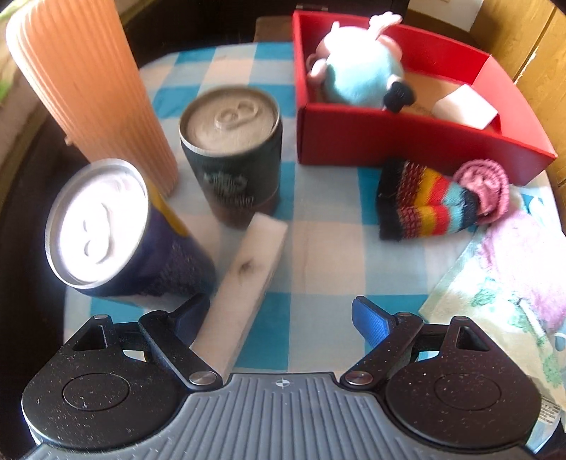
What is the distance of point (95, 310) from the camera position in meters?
0.171

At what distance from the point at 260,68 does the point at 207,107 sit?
19.4 cm

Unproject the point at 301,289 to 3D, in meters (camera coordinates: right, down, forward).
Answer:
(0.014, 0.035, 0.184)

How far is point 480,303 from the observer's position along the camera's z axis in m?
0.166

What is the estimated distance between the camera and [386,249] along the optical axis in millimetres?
194

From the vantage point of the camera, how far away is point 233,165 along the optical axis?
0.121m

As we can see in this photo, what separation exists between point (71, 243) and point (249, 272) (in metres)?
0.085

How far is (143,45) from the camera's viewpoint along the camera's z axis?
30.5 centimetres

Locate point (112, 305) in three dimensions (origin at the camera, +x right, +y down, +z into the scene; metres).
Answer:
(-0.134, 0.052, 0.174)

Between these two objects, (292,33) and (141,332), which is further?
(292,33)

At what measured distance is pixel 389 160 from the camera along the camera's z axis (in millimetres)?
187

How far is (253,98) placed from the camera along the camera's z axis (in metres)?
0.127

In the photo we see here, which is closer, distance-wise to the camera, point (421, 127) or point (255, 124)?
point (255, 124)

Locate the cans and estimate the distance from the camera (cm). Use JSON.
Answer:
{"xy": [230, 149], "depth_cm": 11.6}

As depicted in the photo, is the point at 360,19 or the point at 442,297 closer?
the point at 442,297

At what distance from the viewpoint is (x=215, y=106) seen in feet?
0.407

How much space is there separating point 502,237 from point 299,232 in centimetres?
18.7

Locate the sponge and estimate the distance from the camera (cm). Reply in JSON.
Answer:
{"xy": [247, 276], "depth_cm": 13.0}

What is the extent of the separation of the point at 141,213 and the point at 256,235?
65 millimetres
